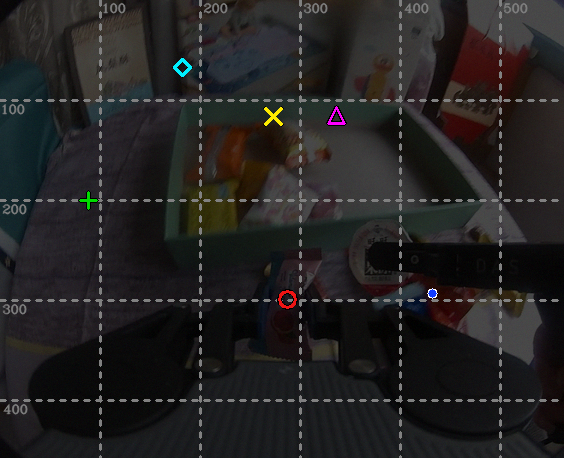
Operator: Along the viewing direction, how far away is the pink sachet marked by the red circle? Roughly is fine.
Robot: 13 centimetres
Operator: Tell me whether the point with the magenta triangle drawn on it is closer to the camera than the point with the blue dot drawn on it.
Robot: no
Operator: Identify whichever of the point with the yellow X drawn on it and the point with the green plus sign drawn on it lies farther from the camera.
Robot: the point with the yellow X drawn on it
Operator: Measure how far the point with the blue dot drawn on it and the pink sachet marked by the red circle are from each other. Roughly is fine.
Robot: 17 centimetres
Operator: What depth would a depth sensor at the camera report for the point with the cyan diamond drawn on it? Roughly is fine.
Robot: 42 centimetres
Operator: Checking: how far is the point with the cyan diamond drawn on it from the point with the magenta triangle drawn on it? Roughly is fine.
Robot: 31 centimetres
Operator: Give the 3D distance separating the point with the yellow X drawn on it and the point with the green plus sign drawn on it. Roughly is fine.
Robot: 30 centimetres
